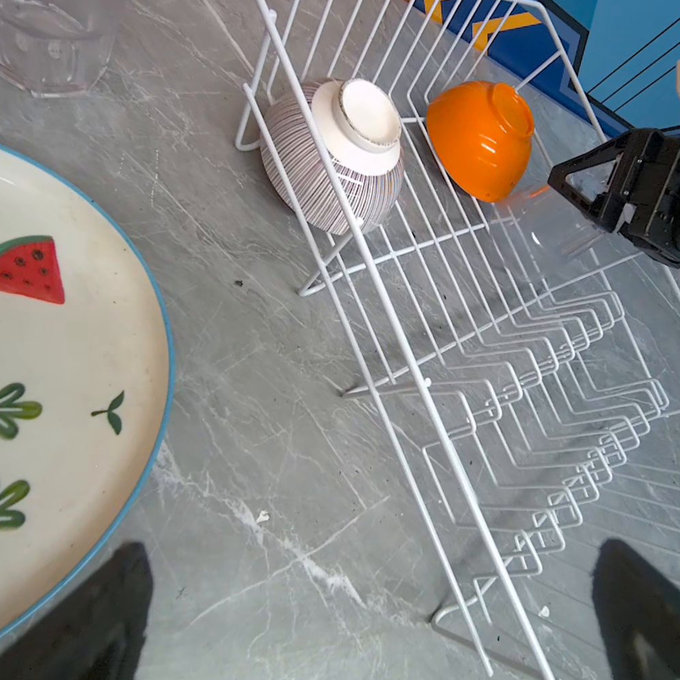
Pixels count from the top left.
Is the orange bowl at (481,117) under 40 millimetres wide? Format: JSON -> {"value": false}
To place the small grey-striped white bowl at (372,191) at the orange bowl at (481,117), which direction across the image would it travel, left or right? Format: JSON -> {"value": "right"}
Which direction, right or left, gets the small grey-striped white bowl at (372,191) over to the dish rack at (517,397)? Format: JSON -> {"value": "right"}
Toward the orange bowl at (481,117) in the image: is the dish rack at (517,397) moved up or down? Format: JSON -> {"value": "up"}
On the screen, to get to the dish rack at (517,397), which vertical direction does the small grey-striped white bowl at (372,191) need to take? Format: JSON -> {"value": "down"}
